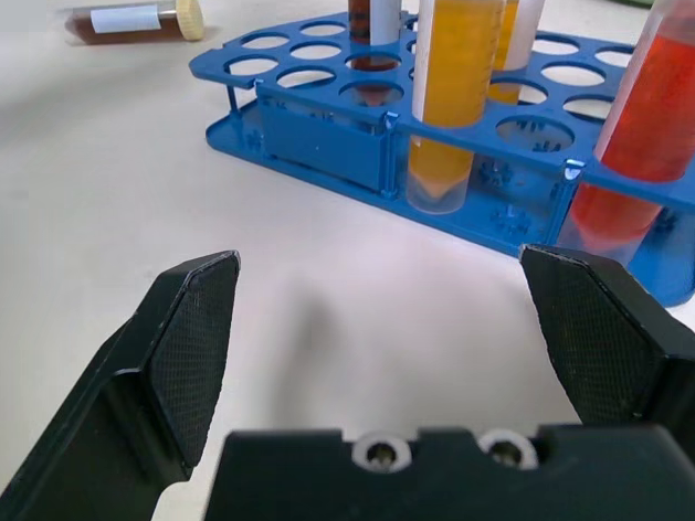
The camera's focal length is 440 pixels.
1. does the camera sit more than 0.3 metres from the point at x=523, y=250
no
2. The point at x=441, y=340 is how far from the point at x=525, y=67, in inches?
About 5.8 inches, straight-line.
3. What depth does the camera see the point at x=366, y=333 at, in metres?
Looks like 0.151 metres.
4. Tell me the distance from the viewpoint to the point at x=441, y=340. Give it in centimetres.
The point at x=441, y=340 sits about 14.8 centimetres away.
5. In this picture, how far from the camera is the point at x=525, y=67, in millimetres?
The point at x=525, y=67 sits about 211 millimetres away.
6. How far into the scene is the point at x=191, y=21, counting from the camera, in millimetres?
About 352 millimetres from the camera.
